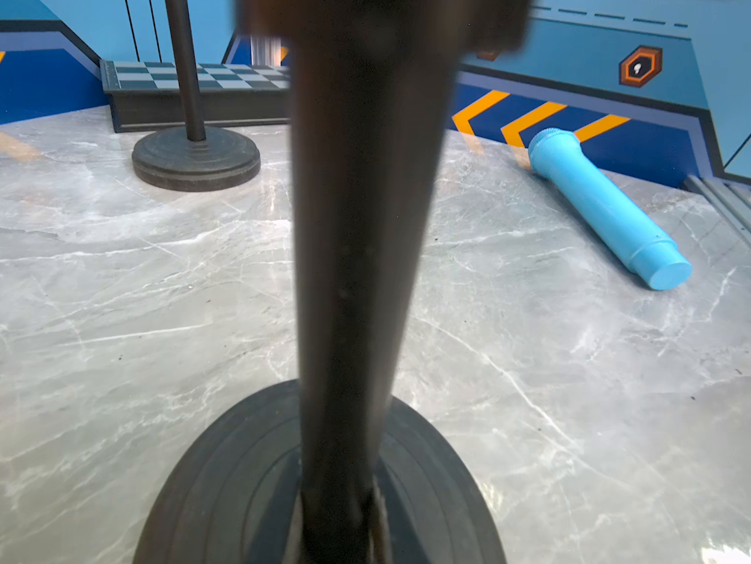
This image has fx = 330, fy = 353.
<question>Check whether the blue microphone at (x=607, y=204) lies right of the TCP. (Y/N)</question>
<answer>Y</answer>
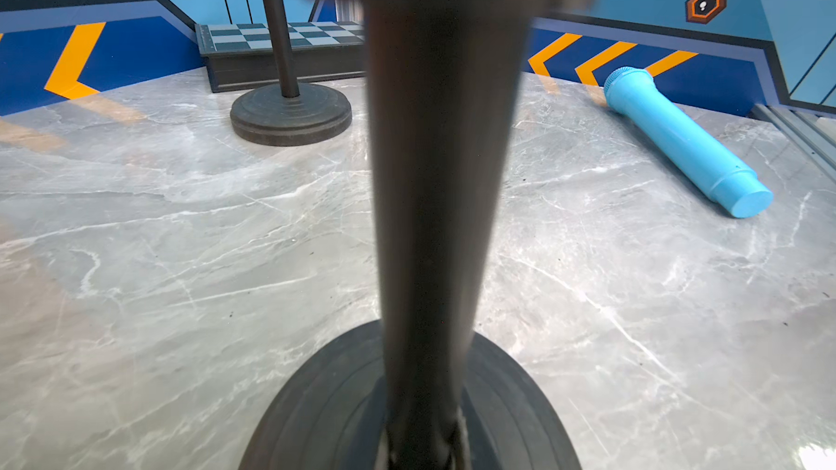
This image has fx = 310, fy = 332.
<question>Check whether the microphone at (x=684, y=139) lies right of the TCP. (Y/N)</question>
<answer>Y</answer>
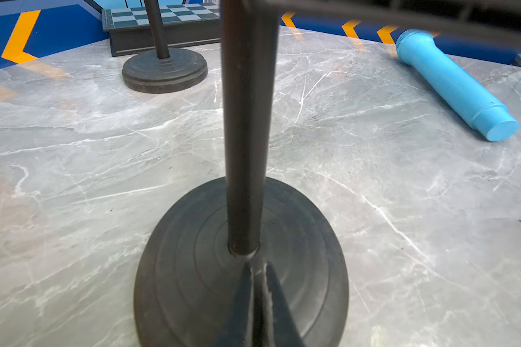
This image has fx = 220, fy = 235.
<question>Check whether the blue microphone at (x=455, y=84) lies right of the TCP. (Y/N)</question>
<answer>Y</answer>
